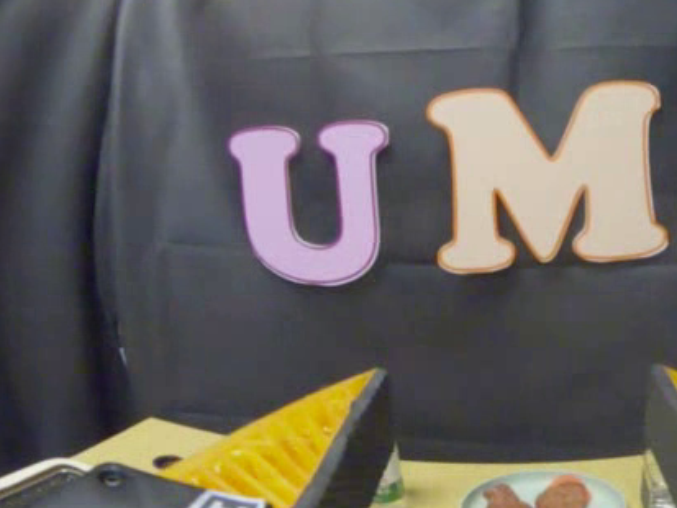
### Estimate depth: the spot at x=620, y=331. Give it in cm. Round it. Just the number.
76

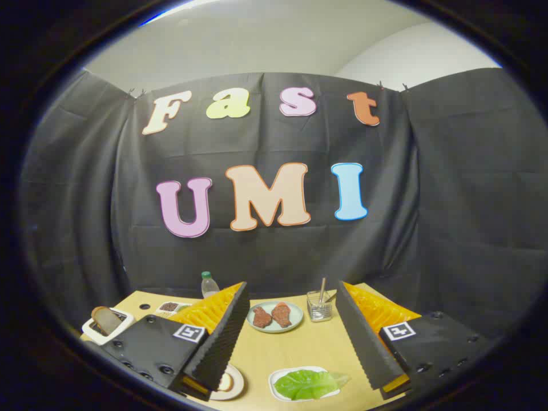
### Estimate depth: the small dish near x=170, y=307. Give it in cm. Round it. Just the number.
57

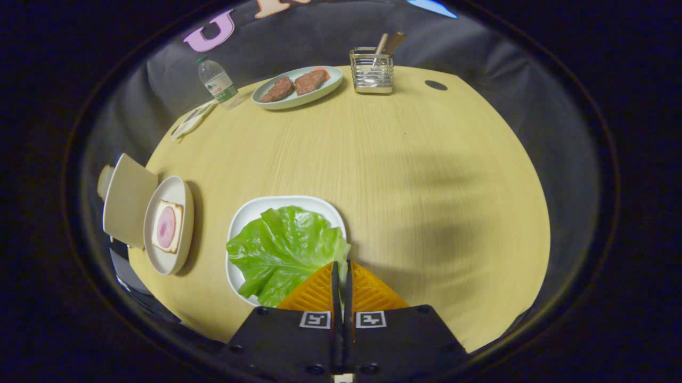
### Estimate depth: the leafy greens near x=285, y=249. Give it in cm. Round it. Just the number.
16

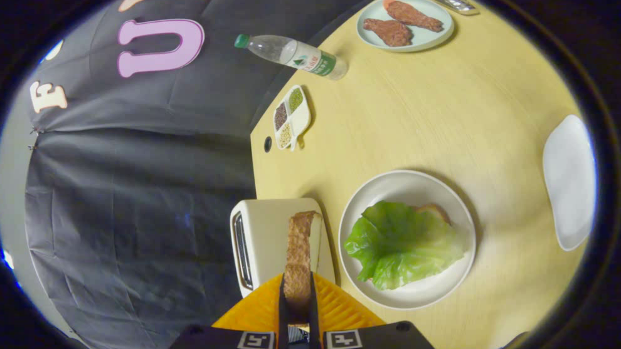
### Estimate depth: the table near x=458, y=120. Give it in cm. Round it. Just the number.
20

